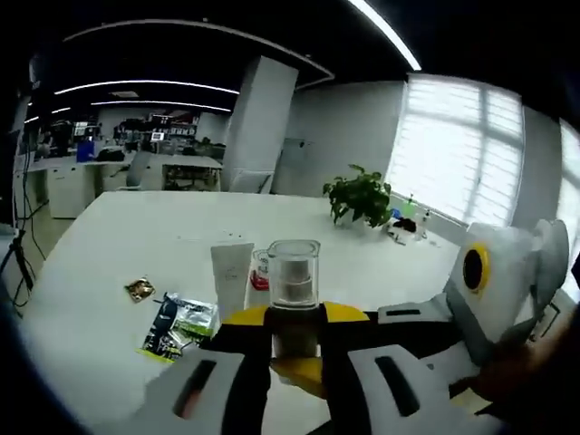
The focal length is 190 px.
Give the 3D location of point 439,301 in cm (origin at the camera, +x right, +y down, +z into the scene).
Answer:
(11.5, 6.7, 10.8)

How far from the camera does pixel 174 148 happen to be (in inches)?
114.97

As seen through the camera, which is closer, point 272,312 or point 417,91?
point 272,312

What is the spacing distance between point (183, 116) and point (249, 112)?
142.24 inches

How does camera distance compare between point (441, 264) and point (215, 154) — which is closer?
point (441, 264)

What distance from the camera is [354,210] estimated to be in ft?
2.958

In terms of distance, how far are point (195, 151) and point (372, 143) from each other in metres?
3.072

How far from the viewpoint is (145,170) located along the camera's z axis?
4.959ft

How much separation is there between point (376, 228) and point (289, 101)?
2703 mm

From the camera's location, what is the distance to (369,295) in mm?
488

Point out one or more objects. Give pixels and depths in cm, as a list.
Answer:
- cylindrical bottle (293, 290): 9.7 cm
- potted plant (361, 196): 89.2 cm
- flat white squeeze tube (232, 279): 25.2 cm
- smaller foil packet (140, 289): 29.9 cm

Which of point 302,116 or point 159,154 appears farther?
point 302,116

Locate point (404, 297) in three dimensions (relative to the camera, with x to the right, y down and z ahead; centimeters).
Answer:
(34.7, 25.3, 49.2)

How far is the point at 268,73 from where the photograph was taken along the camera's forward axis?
2.399 m

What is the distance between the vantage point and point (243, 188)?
1.394 metres

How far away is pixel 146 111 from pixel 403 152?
6.401m

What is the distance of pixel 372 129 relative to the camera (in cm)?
240.0

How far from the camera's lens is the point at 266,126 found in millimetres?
2819
